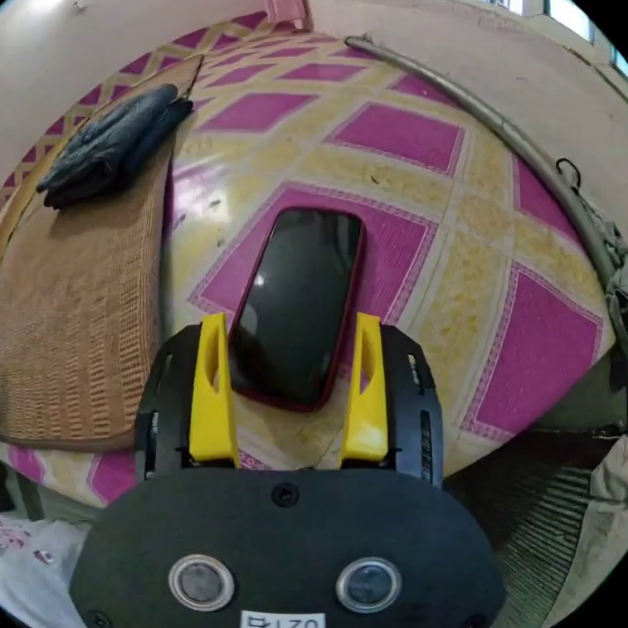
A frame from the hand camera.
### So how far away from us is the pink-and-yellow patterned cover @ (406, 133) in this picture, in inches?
around 11 in

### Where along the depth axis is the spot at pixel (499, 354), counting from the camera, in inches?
around 7 in

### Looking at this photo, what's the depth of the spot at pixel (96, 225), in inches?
around 11 in

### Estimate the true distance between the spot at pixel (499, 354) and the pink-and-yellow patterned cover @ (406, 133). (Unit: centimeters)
around 32 cm

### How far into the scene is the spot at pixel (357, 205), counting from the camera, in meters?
around 0.24 m

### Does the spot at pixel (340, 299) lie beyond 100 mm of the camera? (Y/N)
Y

